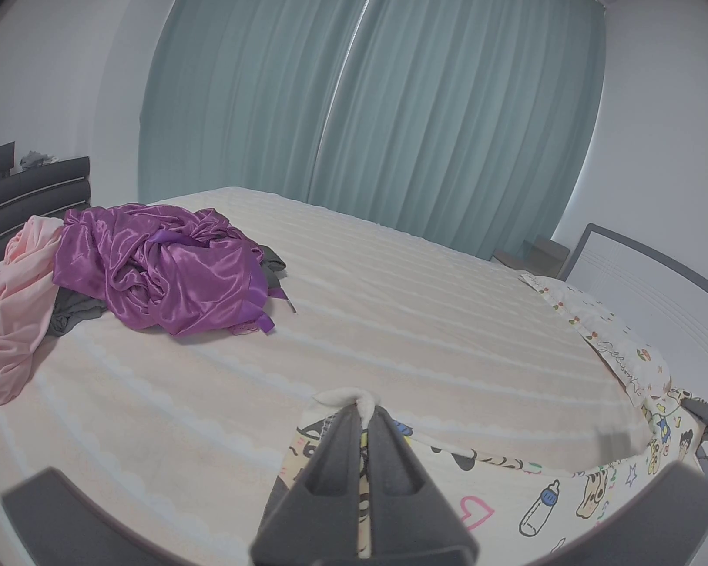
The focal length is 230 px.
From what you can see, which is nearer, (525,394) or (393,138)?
(525,394)

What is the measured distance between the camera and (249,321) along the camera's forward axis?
0.27 metres

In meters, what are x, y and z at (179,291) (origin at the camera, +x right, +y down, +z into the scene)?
(-0.195, 0.008, 0.215)

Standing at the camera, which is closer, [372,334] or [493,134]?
[372,334]

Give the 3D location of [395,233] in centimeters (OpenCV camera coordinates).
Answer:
(18.5, -22.3, 99.5)

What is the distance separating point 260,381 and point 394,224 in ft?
4.16

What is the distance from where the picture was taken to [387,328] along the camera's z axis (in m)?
0.35

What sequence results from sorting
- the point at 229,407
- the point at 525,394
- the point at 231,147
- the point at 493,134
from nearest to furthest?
the point at 229,407, the point at 525,394, the point at 493,134, the point at 231,147

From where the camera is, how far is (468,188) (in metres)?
1.20

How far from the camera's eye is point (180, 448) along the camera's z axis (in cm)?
12.8

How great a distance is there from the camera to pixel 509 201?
1.23 meters

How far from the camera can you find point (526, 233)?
130.9 cm

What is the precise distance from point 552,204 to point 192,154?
2506mm

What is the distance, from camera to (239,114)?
3.718 ft

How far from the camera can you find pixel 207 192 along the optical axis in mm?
886

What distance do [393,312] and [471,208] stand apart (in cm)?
119.7

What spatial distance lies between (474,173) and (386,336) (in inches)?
50.31

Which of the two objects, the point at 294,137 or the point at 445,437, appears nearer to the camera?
the point at 445,437

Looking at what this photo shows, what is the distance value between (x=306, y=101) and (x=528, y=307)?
147.9 cm

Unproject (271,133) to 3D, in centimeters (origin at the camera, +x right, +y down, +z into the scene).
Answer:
(-49.8, -90.0, 117.5)

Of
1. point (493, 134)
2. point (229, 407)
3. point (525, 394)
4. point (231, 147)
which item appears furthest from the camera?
point (231, 147)

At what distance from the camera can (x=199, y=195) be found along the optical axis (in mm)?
812

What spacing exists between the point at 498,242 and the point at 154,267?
5.582 ft
